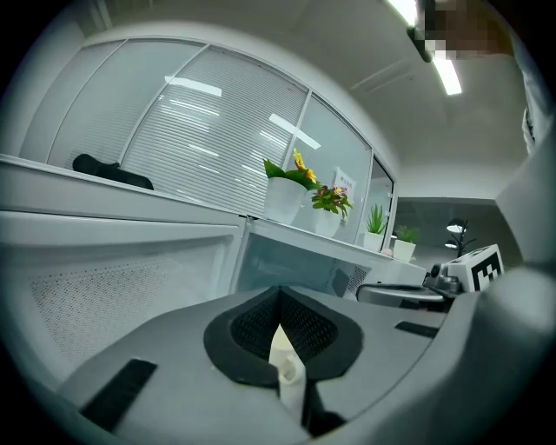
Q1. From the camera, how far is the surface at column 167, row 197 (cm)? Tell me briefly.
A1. Roughly 8.7 centimetres.

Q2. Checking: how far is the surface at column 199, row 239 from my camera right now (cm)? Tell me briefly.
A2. Looks like 15.2 centimetres.

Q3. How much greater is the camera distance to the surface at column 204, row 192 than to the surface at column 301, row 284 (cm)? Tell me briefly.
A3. By about 26.1 centimetres.

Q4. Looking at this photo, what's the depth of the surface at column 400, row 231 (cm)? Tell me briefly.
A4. Around 27.7 centimetres.

